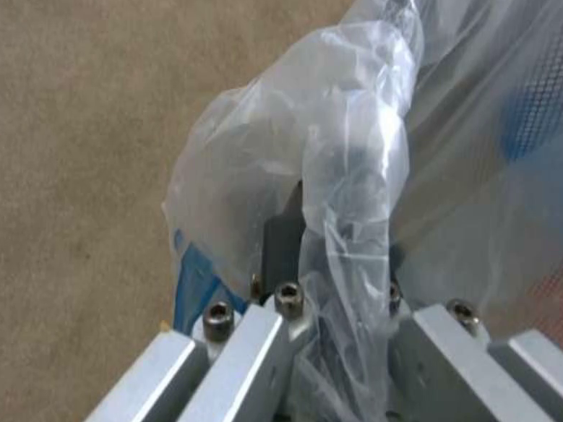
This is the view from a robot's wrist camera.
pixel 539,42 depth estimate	18 cm
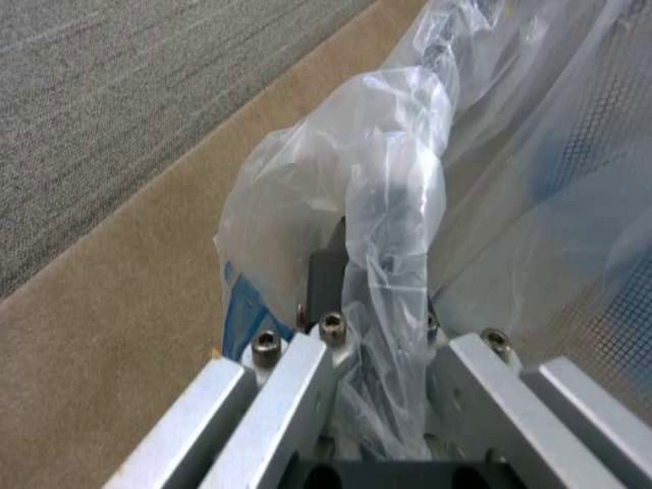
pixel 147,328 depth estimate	43 cm
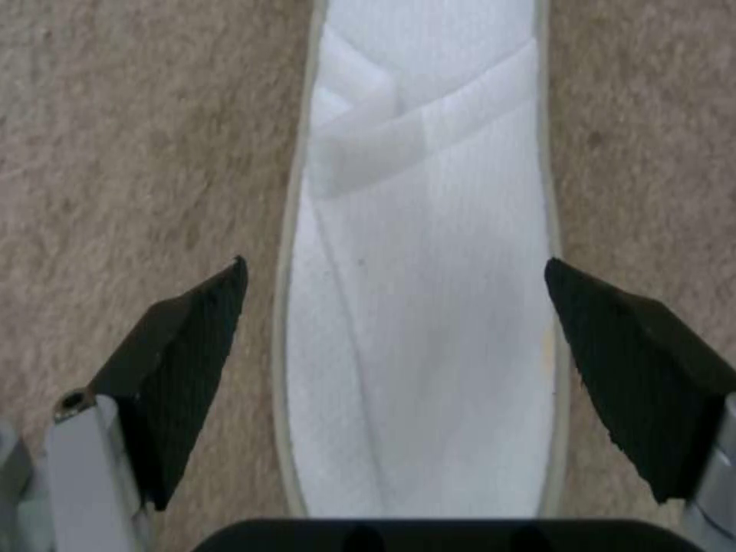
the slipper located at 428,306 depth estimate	14 cm
